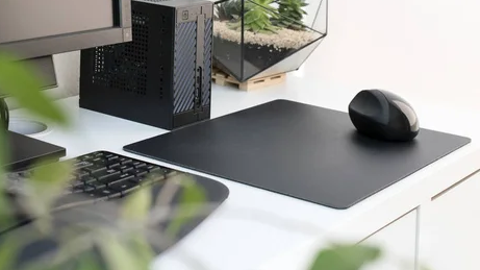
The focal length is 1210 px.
Operator: how much behind the point at (x=114, y=135) is the geometric glass terrarium at (x=256, y=1)
In m, please.
Robot: 0.27
Operator: The black keyboard at (x=107, y=191): less than 1.8 m from camera?
Robot: yes
Operator: Camera-to-black desk mat at (x=296, y=153) range (m)?
Robot: 1.34
Operator: Please report the distance between the lens and the black computer mouse at (x=383, y=116). In m, please.
Robot: 1.40
